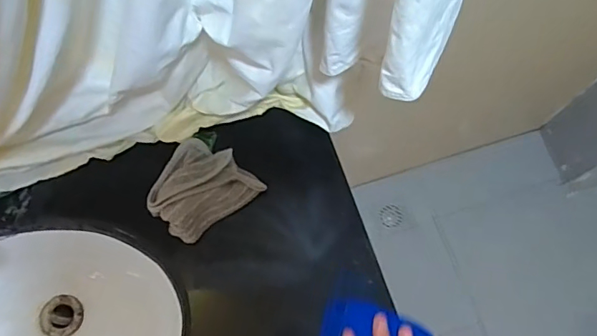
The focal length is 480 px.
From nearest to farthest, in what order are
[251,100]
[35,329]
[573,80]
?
1. [251,100]
2. [35,329]
3. [573,80]

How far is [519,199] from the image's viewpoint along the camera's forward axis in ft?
4.93

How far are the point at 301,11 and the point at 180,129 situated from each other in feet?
0.99

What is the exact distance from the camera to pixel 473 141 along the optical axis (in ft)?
4.88

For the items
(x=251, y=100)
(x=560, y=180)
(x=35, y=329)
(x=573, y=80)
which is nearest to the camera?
(x=251, y=100)

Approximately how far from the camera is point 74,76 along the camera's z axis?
1.678 ft

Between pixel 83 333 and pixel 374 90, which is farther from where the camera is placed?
pixel 374 90

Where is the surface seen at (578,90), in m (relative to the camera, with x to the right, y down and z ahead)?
(0.740, -0.205, 1.278)

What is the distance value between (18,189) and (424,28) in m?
0.53

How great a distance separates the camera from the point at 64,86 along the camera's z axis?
51.5 centimetres

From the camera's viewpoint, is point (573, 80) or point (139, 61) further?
point (573, 80)

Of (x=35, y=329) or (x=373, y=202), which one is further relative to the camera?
(x=373, y=202)

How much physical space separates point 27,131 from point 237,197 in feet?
0.80

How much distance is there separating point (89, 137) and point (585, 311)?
146.7 centimetres

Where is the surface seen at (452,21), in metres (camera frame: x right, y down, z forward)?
(0.105, -0.100, 0.331)

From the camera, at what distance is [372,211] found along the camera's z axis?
4.654 feet

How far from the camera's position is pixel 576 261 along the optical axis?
57.36 inches

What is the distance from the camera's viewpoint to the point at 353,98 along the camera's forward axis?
4.293 ft

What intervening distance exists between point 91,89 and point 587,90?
4.012 feet

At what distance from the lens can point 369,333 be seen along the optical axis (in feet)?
1.77

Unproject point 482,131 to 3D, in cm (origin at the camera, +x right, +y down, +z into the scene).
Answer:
(56.0, -11.0, 147.9)

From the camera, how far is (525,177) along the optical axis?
1.50 meters

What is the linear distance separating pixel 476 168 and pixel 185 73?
118.8 cm
